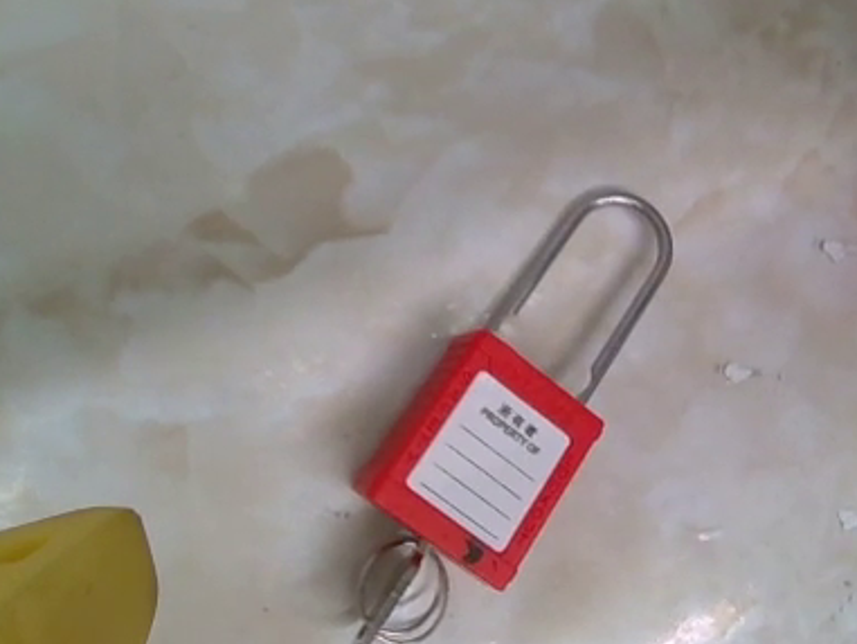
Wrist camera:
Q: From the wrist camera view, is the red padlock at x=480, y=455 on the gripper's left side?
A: Yep
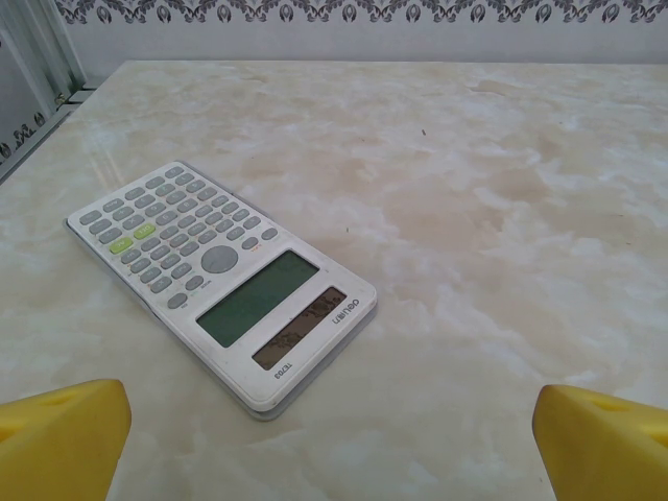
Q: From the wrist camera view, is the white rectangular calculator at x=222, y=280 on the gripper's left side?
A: Yep
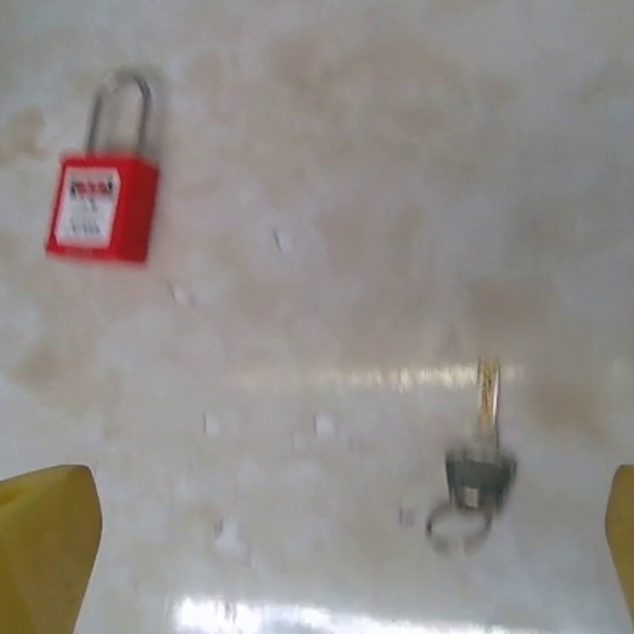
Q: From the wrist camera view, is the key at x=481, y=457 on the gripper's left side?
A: Nope
